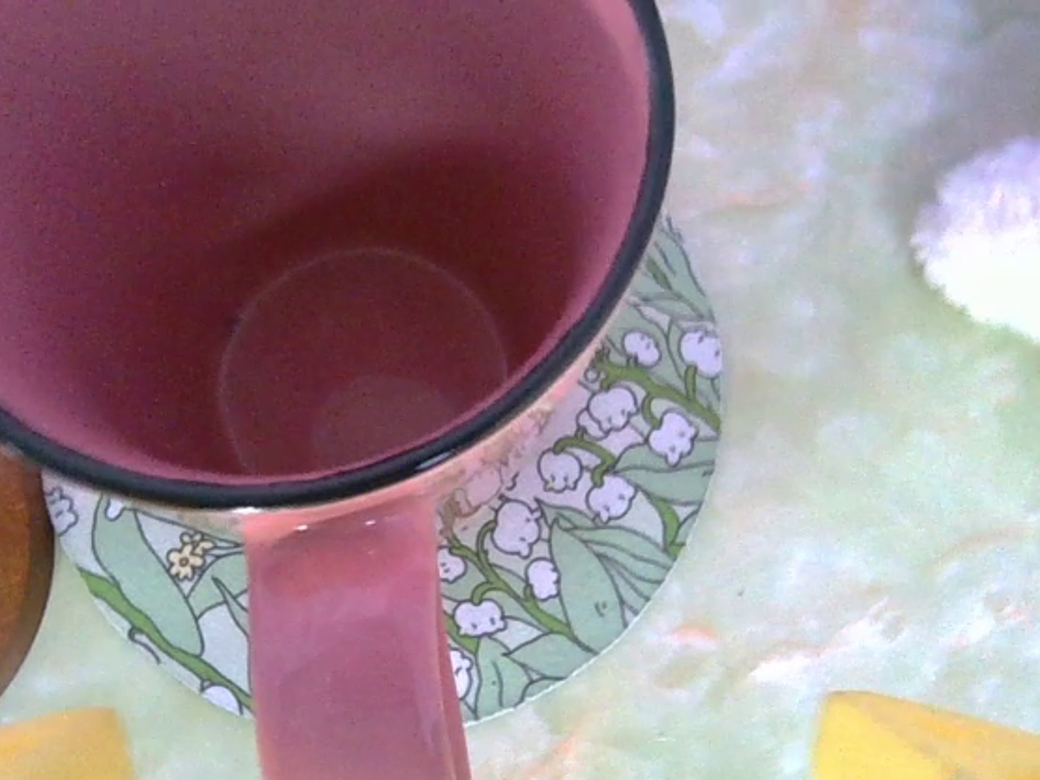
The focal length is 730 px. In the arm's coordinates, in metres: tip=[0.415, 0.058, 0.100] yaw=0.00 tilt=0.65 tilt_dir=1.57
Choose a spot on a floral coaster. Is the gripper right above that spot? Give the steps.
Floral coaster: at (601, 543)
Where the gripper would land: (469, 735)
Gap right in the picture ≈ 0.034 m
Gap up in the picture ≈ 0.032 m
Picture right, in the arm's axes = (cos(yaw), sin(yaw)) = (cos(0.00), sin(0.00)) = (1.000, 0.000)
Picture up, in the arm's axes = (-sin(yaw), cos(yaw)) = (0.000, 1.000)
Move = gap right * picture right + gap up * picture up = 0.034 * (1.000, 0.000) + 0.032 * (0.000, 1.000) = (0.034, 0.032) m
New position = tip + move = (0.415, 0.058) + (0.034, 0.032) = (0.449, 0.090) m
Length of the move = sqrt(0.034^2 + 0.032^2) = 0.047 m
Lined up (within 0.02 m)? 0.047 >= 0.02, so no
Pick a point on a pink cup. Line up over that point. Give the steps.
Pink cup: at (281, 279)
Where the gripper would land: (469, 735)
Gap right in the picture ≈ -0.046 m
Gap up in the picture ≈ 0.101 m
Picture right, in the arm's axes = (cos(yaw), sin(yaw)) = (cos(0.00), sin(0.00)) = (1.000, 0.000)
Picture up, in the arm's axes = (-sin(yaw), cos(yaw)) = (0.000, 1.000)
Move = gap right * picture right + gap up * picture up = -0.046 * (1.000, 0.000) + 0.101 * (0.000, 1.000) = (-0.046, 0.101) m
New position = tip + move = (0.415, 0.058) + (-0.046, 0.101) = (0.369, 0.159) m
Length of the move = sqrt((-0.046)^2 + 0.101^2) = 0.111 m
Lined up to begin with (within 0.02 m)? 0.111 >= 0.02, so no
